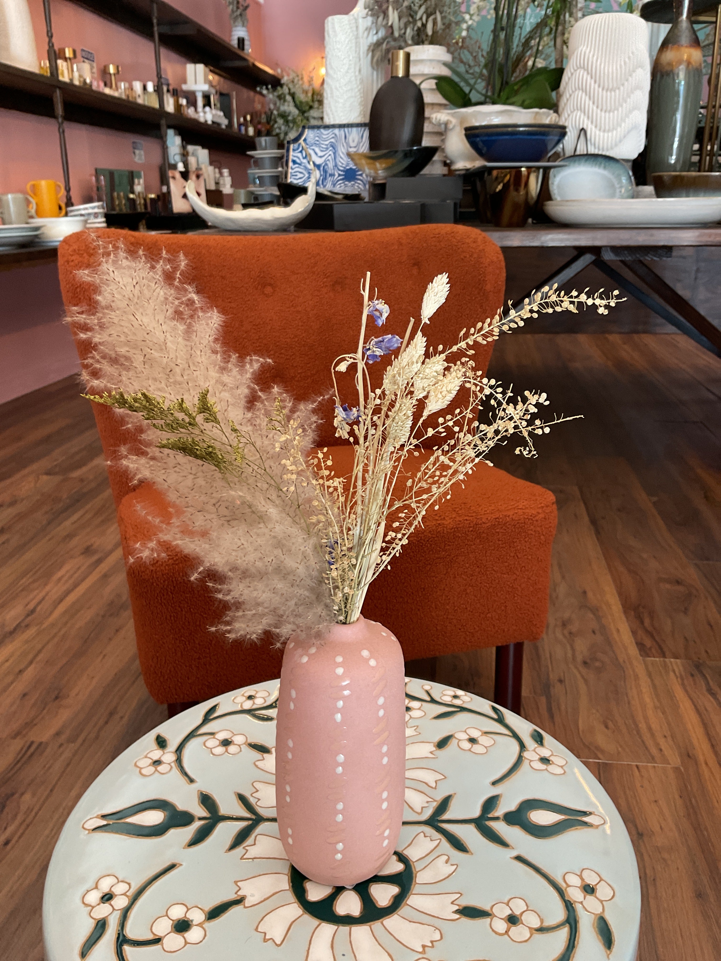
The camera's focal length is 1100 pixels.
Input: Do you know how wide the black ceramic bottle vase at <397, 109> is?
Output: ~10 centimetres
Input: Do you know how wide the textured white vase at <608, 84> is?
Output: ~17 centimetres
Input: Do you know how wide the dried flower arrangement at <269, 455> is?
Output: ~38 centimetres
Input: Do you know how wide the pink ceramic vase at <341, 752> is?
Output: ~11 centimetres
